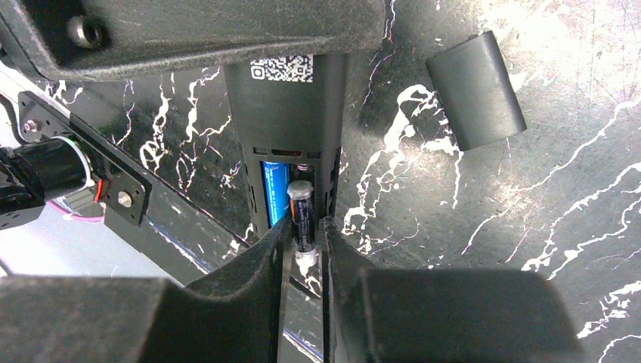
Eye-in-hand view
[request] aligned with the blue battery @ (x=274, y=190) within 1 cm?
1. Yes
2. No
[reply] 2
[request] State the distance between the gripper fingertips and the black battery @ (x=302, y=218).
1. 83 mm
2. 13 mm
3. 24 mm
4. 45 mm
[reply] 2
